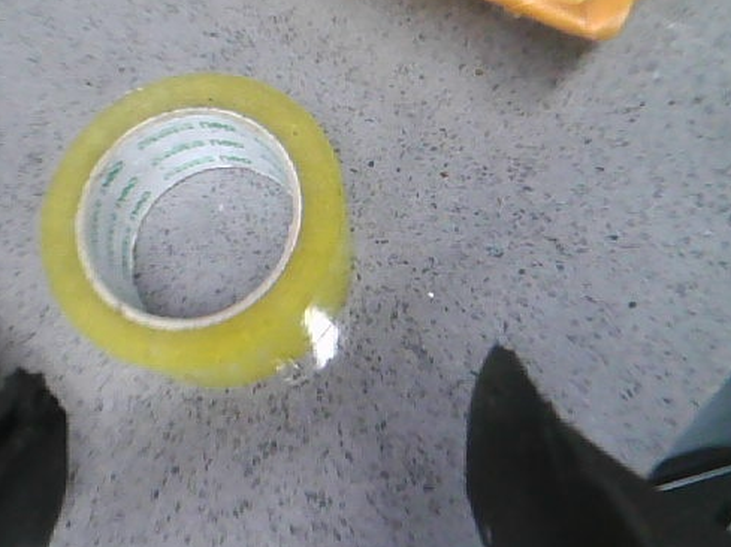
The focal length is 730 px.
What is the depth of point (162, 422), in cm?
28.7
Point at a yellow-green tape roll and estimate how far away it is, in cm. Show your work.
Position in the image: (180, 127)
Edges: (42, 230), (347, 230)
Size in pixels = 347 - 42 = 305 px
True size ≈ 11.0 cm
Depth = focal length · true size / size in pixels = 730 · 11.0 / 305 = 26.3 cm
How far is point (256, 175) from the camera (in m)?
0.311
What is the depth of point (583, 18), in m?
0.227
